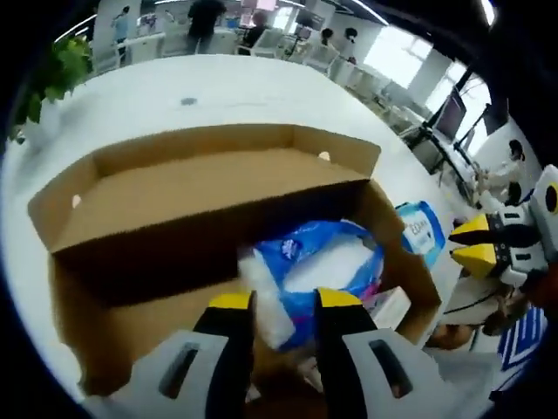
Who is nearer to the camera, the spot at x=339, y=179 or the spot at x=332, y=112? The spot at x=339, y=179
I want the depth gap: how far behind the spot at x=156, y=80 is the spot at x=352, y=83? 295.2 cm
Camera distance of the spot at x=417, y=82? 272.6 cm
Find the distance between the spot at x=360, y=281 and the camera. 14.0 cm
What is the depth value of the spot at x=206, y=89? 35.6 cm
What is the Euclidean distance between the spot at x=417, y=82 and the spot at x=360, y=281? 501.4 cm
